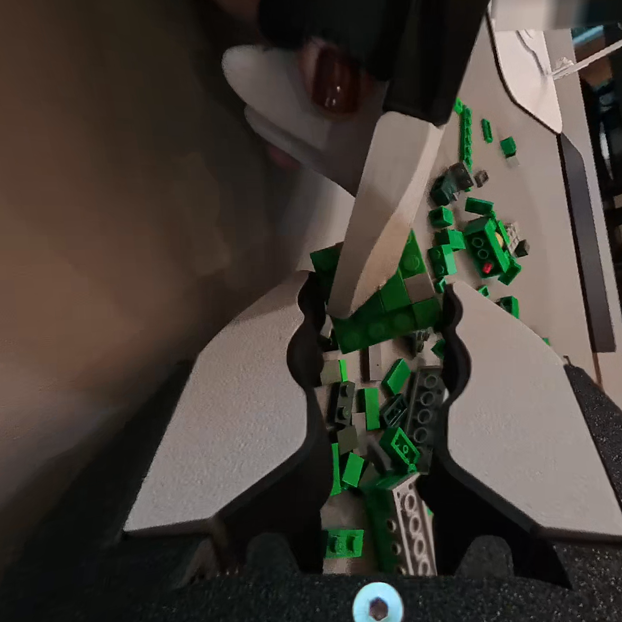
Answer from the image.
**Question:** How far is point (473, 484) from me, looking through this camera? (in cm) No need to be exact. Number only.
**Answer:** 6

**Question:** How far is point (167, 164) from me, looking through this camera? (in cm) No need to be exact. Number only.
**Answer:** 13

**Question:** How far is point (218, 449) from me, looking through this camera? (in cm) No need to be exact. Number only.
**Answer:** 8

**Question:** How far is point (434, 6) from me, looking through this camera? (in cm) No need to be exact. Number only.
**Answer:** 9

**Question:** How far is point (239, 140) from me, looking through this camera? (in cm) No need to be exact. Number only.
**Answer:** 15

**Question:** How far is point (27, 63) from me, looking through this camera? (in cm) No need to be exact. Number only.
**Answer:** 11

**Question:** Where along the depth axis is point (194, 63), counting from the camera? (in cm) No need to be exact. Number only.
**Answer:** 14

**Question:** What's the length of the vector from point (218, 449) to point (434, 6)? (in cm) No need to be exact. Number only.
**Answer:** 10

